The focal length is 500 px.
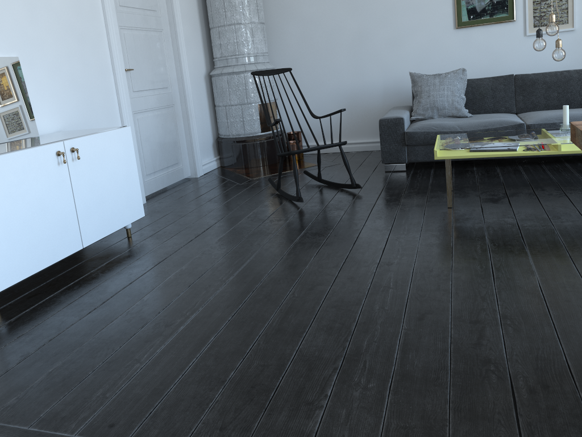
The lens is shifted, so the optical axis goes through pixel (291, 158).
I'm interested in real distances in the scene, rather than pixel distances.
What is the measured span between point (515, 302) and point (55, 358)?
178cm

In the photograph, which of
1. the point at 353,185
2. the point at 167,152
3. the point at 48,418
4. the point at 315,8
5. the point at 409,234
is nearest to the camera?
the point at 48,418

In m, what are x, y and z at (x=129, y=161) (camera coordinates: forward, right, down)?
(3.25, -1.05, 0.02)

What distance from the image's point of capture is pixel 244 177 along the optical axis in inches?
193

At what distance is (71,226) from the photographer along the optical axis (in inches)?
108

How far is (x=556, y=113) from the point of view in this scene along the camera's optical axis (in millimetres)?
4141

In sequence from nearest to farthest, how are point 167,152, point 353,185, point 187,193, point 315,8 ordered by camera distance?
point 353,185 < point 187,193 < point 167,152 < point 315,8

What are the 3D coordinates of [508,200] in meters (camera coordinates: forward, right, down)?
(3.33, 1.45, 0.27)

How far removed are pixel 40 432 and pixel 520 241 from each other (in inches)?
87.6

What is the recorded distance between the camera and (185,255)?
288 cm

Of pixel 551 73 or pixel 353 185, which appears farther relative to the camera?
pixel 551 73

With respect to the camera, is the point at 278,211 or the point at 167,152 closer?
the point at 278,211

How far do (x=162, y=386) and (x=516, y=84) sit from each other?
4.22 meters

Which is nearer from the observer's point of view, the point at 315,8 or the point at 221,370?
the point at 221,370

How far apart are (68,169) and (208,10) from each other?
3076 millimetres

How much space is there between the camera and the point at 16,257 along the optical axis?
94.2 inches

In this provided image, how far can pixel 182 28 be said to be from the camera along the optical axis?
498cm

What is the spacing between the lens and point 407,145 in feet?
14.4

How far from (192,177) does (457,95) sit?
2723mm

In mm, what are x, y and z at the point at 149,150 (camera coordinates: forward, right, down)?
(4498, -1275, -74)

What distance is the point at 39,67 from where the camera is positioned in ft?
10.8

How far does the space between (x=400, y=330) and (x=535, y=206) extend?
1693mm

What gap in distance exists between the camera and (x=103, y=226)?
299 cm
